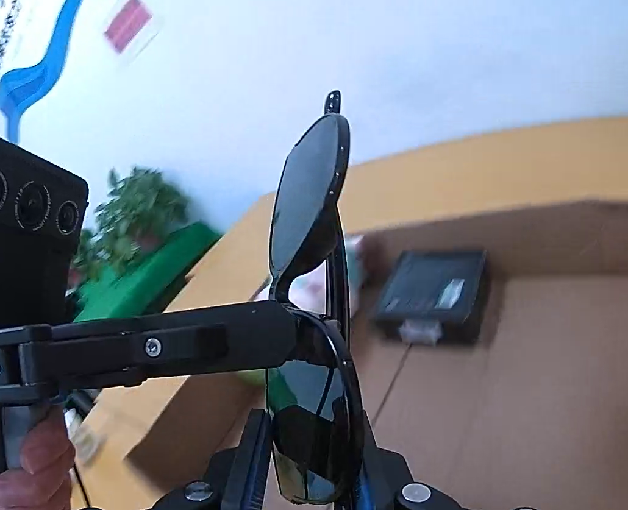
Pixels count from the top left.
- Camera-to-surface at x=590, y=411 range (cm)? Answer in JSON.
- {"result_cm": 20}
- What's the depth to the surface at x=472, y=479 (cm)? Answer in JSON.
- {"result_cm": 21}
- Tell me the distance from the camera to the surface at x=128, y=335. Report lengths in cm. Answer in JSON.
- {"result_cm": 9}
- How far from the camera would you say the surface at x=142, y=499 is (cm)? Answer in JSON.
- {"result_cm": 35}
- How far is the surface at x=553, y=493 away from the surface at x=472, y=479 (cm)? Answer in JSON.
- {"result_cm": 6}
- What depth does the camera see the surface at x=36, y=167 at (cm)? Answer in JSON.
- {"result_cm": 14}
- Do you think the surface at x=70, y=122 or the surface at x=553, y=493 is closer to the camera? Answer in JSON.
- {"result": "surface at x=553, y=493"}
